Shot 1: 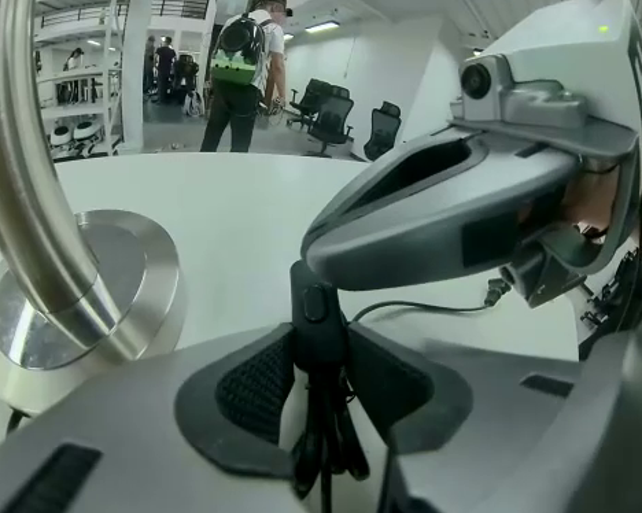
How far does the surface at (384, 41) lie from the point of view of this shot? 2.263 metres
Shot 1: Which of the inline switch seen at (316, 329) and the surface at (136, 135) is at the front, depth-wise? the inline switch seen at (316, 329)
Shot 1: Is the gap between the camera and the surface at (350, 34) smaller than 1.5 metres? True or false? false
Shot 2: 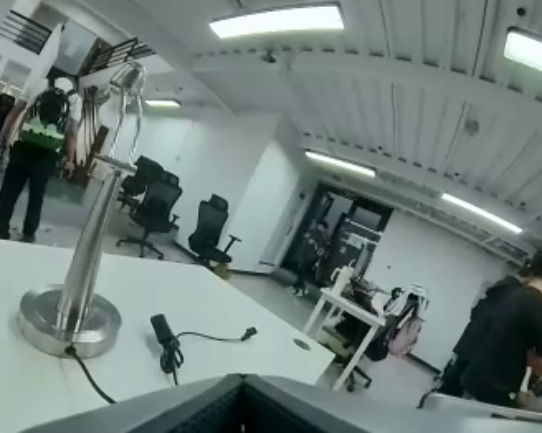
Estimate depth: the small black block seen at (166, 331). 0.351 metres
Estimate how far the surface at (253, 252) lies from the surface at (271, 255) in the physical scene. 0.616 metres
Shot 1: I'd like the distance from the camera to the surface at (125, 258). 0.104 metres
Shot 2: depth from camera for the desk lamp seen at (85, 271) 0.266 metres
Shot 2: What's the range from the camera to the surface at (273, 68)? 2.643 metres
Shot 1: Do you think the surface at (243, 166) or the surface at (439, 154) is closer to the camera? the surface at (439, 154)
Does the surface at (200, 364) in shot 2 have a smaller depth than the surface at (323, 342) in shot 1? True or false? false
